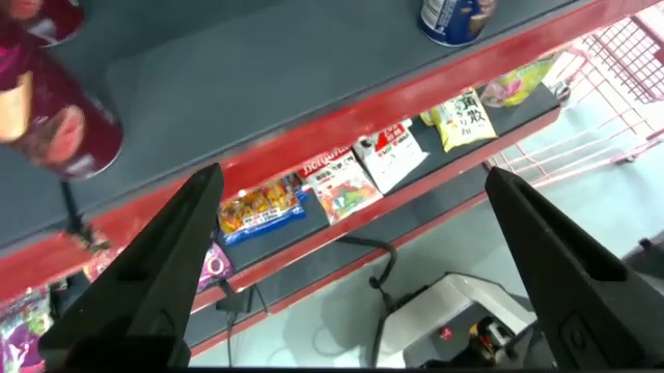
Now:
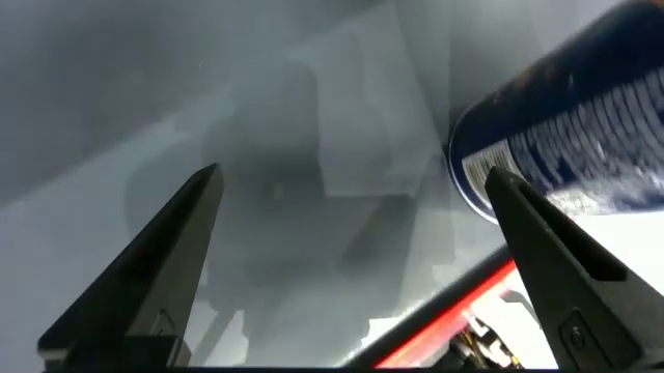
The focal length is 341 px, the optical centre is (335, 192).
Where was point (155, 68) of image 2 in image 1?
out of view
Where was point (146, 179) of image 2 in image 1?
[287, 15]
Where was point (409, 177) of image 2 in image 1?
[408, 23]
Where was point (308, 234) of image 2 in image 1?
[358, 38]
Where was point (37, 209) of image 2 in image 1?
[240, 21]
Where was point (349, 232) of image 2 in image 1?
[377, 39]
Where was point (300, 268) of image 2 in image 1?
[353, 49]
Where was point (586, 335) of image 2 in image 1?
on the gripper
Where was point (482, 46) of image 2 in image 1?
out of view
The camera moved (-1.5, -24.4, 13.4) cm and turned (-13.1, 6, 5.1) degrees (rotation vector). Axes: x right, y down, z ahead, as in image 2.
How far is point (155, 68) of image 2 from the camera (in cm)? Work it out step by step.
Same point in image 1: out of view, so can't triangulate
Estimated depth: about 16.5 cm
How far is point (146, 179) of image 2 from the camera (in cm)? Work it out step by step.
Same point in image 1: (287, 15)
Lens distortion: small
Without the rotation = (287, 15) rotated by (13.1, -6, -5.1) degrees = (216, -98)
Disparity in y = -98 - 179 = -277 px
Pixels from centre = -98 - 192 = -290 px
Depth = (focal length * move down - pixels from centre * move ahead) / disparity = (341 * (-24.4) - (-290) * 13.4) / (-277) = (-8320.4 - (-3886)) / (-277) = -4434.4 / (-277) = 16.0 cm
